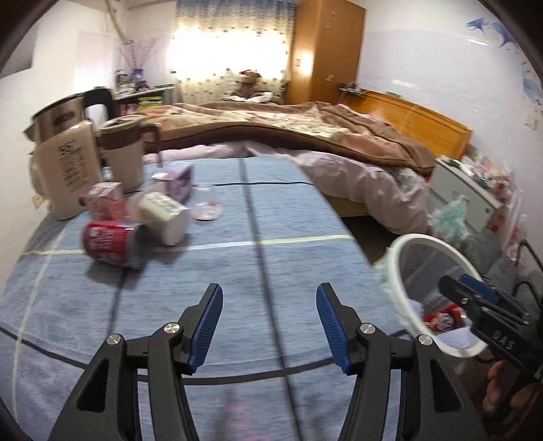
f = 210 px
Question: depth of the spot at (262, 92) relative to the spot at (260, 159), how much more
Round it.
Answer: 6 feet

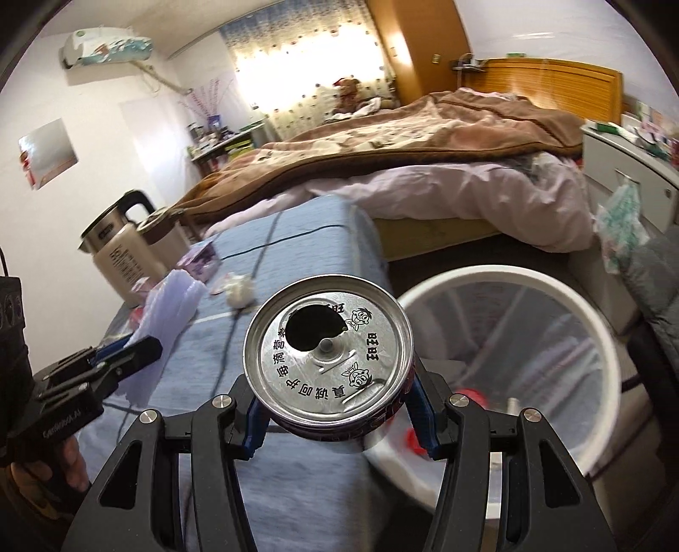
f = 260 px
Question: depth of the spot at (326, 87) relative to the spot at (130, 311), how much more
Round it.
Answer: 5 feet

